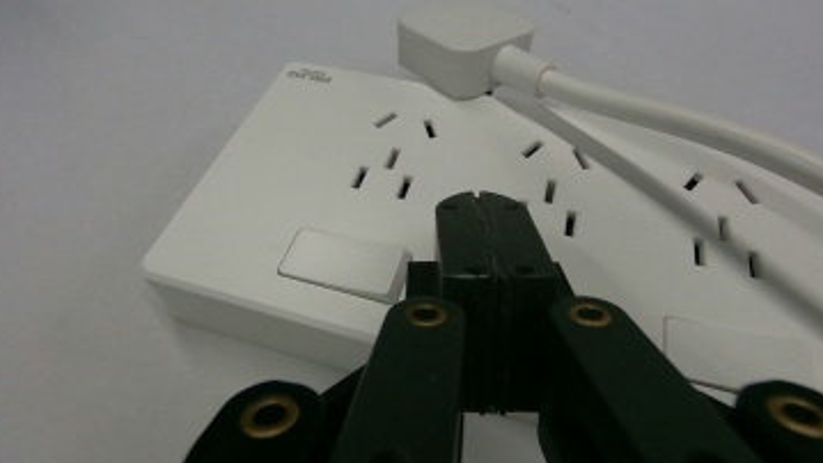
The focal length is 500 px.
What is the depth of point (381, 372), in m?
0.06
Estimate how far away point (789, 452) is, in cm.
5.2
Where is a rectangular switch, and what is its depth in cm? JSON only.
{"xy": [335, 264], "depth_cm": 11.7}
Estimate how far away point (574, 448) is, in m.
0.07
